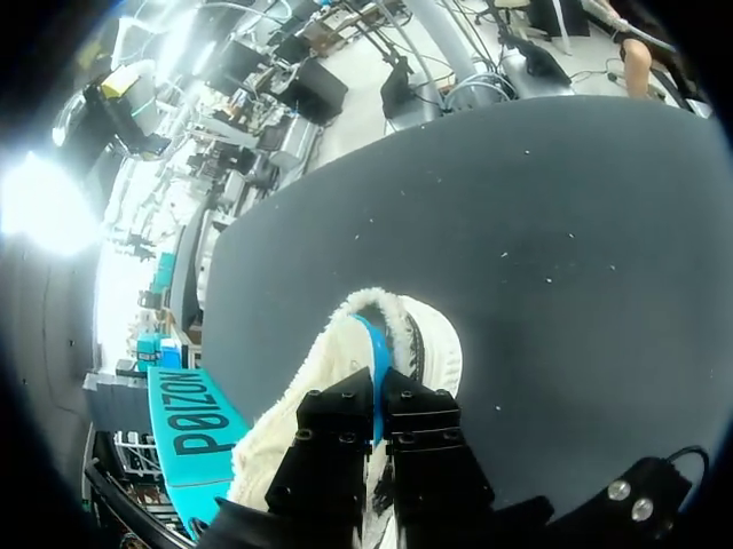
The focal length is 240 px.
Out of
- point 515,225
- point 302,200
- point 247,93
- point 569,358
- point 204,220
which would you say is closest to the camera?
point 569,358

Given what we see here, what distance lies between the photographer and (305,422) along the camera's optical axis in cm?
7.1

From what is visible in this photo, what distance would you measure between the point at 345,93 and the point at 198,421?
2.39 metres

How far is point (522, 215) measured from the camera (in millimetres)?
125

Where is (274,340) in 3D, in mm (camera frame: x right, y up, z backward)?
(-117, -67, -261)

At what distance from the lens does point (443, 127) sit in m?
0.17

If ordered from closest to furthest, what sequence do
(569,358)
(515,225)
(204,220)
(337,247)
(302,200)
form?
(569,358) → (515,225) → (337,247) → (302,200) → (204,220)

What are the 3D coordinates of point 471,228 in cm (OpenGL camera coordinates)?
(6.3, 3.5, -14.5)

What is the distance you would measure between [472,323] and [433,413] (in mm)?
76

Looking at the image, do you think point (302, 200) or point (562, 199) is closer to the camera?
point (562, 199)

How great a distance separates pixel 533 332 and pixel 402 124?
0.93m

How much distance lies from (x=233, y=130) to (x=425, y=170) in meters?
2.05

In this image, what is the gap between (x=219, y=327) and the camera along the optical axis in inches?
15.91

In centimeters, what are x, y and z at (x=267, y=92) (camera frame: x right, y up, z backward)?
(-84.5, 151.1, -132.5)

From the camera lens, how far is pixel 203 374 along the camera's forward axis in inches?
16.53

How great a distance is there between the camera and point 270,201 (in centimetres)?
34.5

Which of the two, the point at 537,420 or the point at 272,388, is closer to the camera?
the point at 537,420

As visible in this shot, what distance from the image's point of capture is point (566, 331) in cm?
9.9

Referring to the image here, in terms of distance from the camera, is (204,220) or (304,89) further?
(304,89)

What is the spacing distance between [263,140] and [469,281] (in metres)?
1.99

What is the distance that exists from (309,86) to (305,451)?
2.08 m

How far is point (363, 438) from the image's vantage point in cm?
6.8

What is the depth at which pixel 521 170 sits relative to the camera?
12.7 centimetres
